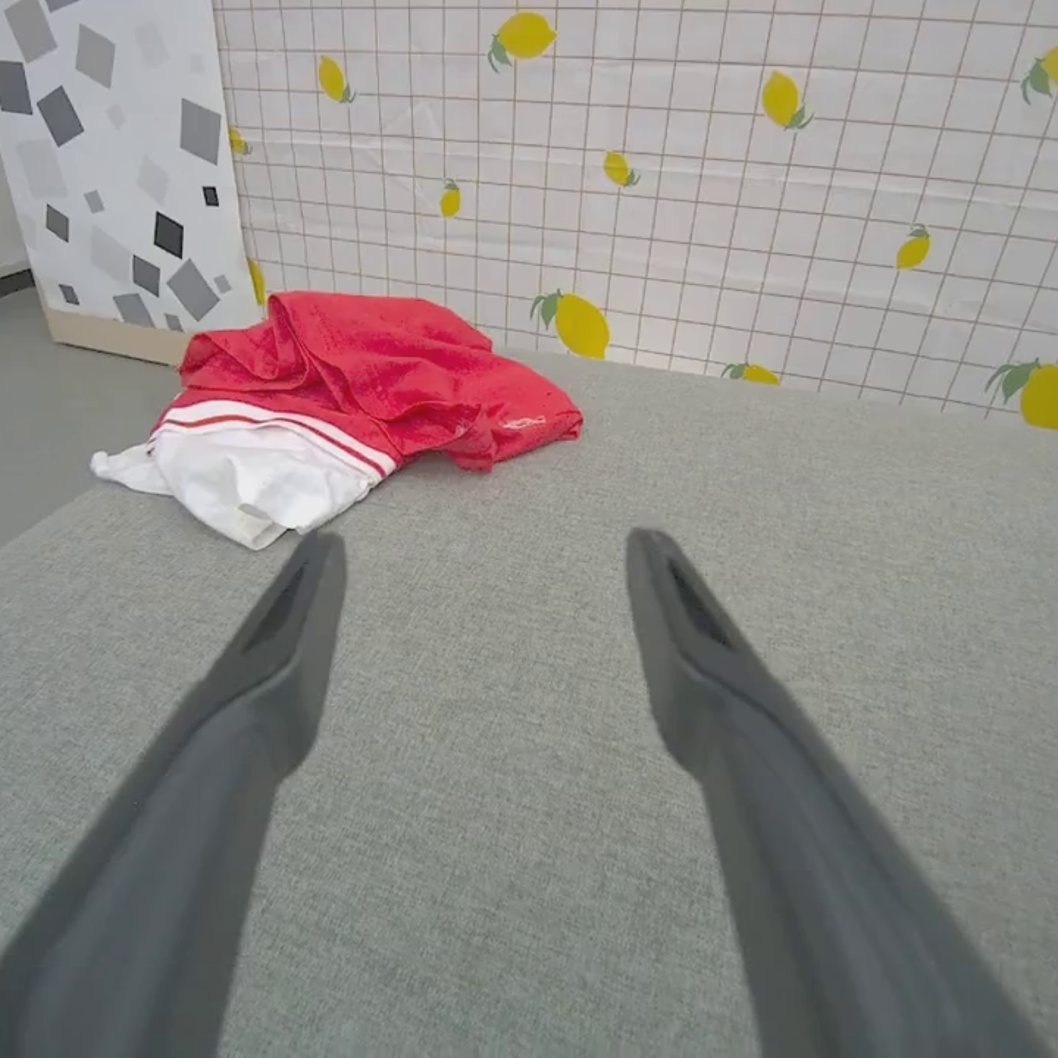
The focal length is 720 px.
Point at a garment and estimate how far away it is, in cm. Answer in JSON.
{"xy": [331, 391], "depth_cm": 37.6}
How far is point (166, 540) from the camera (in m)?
0.34
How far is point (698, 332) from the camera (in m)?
0.96
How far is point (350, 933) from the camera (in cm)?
19.6
